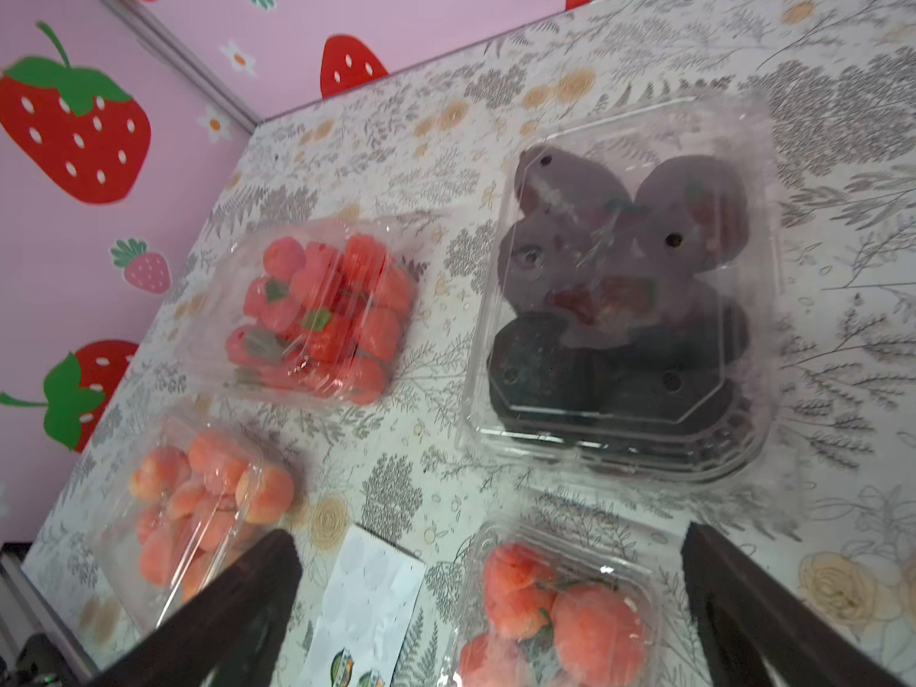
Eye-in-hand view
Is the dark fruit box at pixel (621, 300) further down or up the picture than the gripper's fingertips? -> The dark fruit box at pixel (621, 300) is further up in the picture.
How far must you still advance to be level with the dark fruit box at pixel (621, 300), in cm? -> Around 11.9 cm forward.
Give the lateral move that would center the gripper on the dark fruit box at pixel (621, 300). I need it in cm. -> Should be 6.4 cm right.
